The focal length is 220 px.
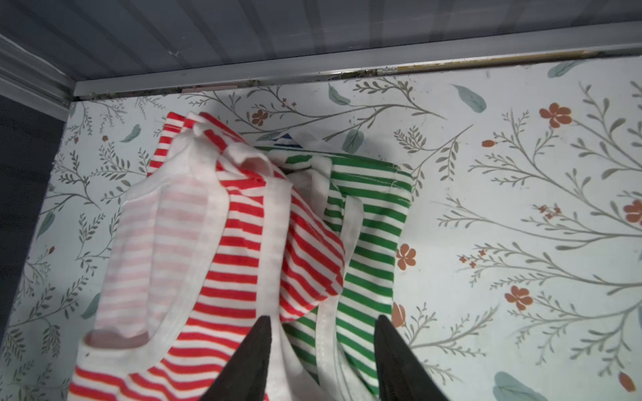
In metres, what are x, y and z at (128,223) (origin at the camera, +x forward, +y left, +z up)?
(0.161, 0.138, -0.015)

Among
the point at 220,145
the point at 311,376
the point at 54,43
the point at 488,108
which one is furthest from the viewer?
the point at 54,43

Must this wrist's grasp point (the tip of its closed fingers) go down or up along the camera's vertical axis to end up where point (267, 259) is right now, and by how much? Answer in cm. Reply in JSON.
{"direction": "up", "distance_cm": 2.2}

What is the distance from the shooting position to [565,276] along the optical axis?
0.478ft

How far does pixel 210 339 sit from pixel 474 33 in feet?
1.010

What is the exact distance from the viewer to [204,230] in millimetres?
135

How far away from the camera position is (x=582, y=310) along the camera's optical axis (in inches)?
5.54

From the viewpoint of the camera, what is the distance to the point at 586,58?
0.166 metres

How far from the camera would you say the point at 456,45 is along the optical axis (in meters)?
0.203

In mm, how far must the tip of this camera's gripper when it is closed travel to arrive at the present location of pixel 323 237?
46

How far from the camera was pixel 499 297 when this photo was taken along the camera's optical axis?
0.495ft

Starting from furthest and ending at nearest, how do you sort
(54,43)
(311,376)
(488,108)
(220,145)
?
(54,43), (488,108), (311,376), (220,145)

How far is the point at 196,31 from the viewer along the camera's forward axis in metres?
0.227

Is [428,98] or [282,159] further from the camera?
[428,98]

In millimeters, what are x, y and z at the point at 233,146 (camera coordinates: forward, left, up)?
(111, 43, 25)

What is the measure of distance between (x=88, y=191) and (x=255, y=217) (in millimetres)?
255

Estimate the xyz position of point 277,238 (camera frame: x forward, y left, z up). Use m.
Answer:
(0.115, 0.022, -0.018)

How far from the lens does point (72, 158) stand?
260 mm

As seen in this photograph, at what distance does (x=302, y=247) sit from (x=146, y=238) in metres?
0.113

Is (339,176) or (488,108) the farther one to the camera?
(488,108)

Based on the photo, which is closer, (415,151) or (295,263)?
(295,263)

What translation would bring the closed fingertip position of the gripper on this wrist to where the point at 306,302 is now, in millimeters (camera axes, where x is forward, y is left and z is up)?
(30, 8, -3)

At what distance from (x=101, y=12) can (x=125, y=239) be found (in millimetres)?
213

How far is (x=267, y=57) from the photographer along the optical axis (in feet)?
0.821

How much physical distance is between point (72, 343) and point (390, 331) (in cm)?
30.5

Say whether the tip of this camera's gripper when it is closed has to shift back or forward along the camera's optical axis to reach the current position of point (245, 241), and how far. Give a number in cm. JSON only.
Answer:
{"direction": "forward", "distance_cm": 2.9}

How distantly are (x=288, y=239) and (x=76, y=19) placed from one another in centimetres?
31.0
